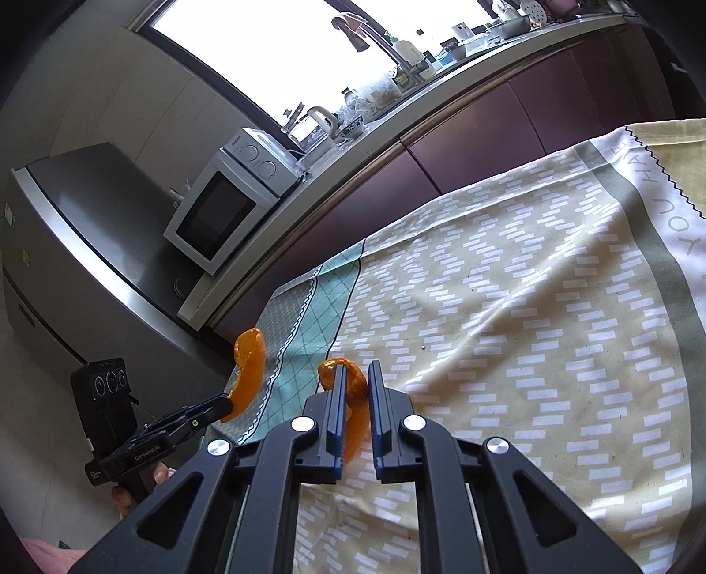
**I'm checking: the spot at pixel [223, 359] further than 1000 mm from the camera? Yes or no?**
No.

**I'm checking: the spot at pixel [149, 156] further than 500 mm from the camera? Yes or no?**
Yes.

**I'm checking: the smaller peel at [354, 397] further than 50 mm from the camera? Yes or no?**
Yes.

**I'm checking: the spot at pixel [244, 112] further than 400 mm from the camera? Yes or no?**
Yes.

**I'm checking: the spot at pixel [551, 435] further than 50 mm from the camera? Yes or no?**
Yes.

**I'm checking: the spot at pixel [550, 436] further than 50 mm from the camera? Yes or no?**
Yes.

